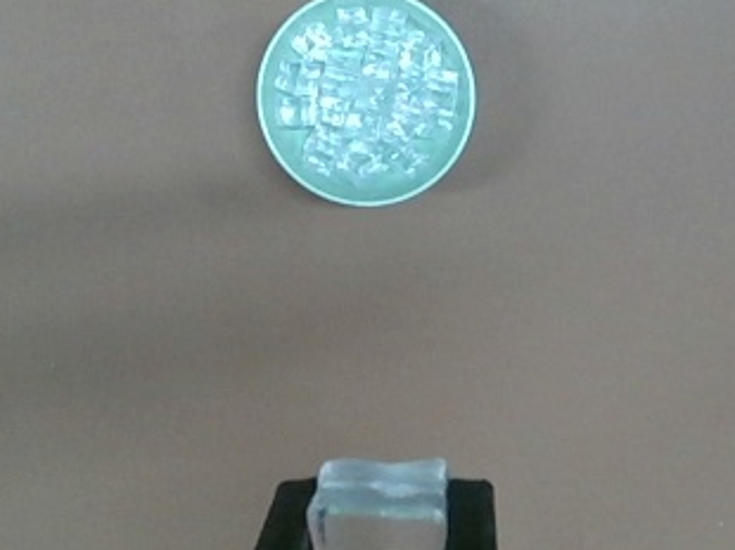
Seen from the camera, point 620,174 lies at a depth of 24.0 in.
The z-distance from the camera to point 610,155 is 23.8 in.
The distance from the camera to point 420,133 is 22.6 in.
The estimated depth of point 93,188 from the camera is 25.1 in.
